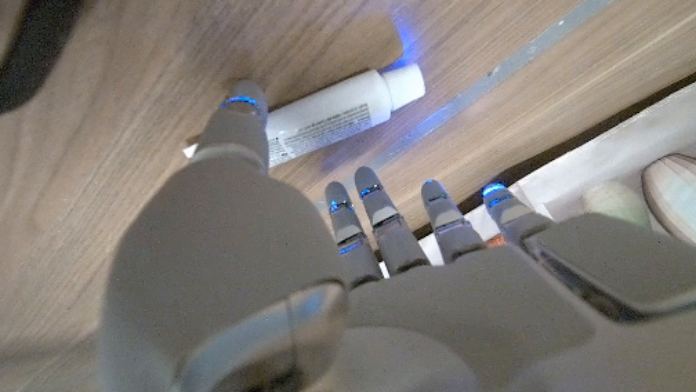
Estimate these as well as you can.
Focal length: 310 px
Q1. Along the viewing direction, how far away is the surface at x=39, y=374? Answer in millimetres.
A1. 383 mm.

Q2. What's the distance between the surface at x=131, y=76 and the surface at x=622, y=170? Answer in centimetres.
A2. 41.5 cm.

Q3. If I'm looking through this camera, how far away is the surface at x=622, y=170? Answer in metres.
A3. 0.320 m.

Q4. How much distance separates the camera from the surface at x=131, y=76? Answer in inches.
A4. 4.5 in.

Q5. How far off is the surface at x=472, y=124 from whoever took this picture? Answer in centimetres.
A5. 24.4 cm.

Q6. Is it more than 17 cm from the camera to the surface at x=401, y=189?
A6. Yep.

